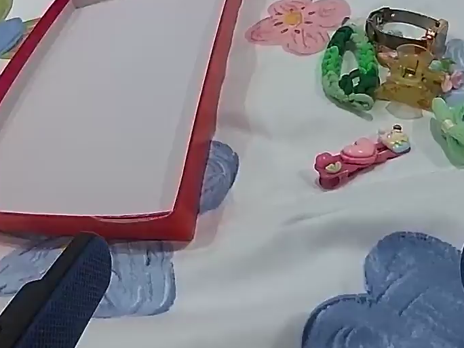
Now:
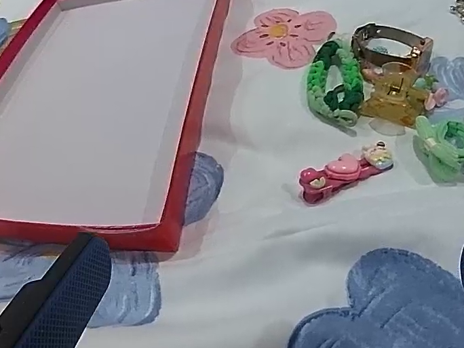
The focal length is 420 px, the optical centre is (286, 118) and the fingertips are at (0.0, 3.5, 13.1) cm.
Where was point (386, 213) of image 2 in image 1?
[403, 197]
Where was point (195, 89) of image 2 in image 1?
[208, 78]
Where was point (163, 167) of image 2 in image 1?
[177, 156]
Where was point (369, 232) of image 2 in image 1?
[386, 216]
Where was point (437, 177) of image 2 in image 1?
[455, 159]
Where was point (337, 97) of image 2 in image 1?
[352, 81]
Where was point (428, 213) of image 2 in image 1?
[446, 196]
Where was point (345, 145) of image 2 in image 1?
[361, 129]
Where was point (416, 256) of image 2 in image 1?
[434, 240]
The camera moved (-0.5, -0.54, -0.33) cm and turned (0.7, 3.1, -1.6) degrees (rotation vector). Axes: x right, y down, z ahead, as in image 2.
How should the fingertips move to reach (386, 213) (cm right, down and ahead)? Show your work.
Same point in image 1: (403, 197)
Lens distortion: small
With the camera's turn undone = (403, 197) rotated by (-0.7, -3.1, 1.6) degrees = (377, 204)
Shift in x = 377 - 386 = -9 px, too small to triangulate
Depth by eye ~ 19.8 cm
Right of the camera ~ 4.9 cm
Down from the camera ~ 4.7 cm
Offset = (right, down, depth) - fingertips = (4.9, 4.7, 19.8) - (0.0, 3.5, 13.1) = (4.9, 1.2, 6.7) cm
Between the fingers? no
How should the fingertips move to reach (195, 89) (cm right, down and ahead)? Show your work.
Same point in image 1: (208, 78)
Lens distortion: too large to triangulate
Depth by eye ~ 26.4 cm
Right of the camera = (x - centre x) * depth / focal length = (195 - 286) * 26.4 / 420 = -5.7 cm
Down from the camera = (y - centre y) * depth / focal length = (89 - 118) * 26.4 / 420 = -1.8 cm
Offset = (right, down, depth) - fingertips = (-5.7, -1.8, 26.4) - (0.0, 3.5, 13.1) = (-5.7, -5.3, 13.3) cm
Between the fingers? no
